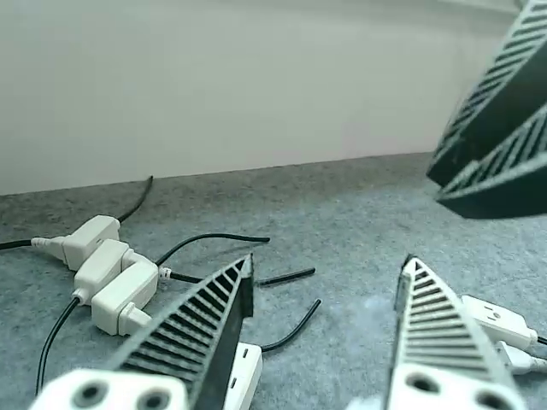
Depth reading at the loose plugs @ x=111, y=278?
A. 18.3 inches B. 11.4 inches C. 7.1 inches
B
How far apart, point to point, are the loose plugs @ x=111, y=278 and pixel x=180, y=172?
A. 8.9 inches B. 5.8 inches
A
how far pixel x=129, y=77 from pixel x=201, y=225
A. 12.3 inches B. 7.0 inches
B
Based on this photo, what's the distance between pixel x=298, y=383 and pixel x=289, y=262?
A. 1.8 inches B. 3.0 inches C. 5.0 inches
C
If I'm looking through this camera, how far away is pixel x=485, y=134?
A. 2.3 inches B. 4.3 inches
B
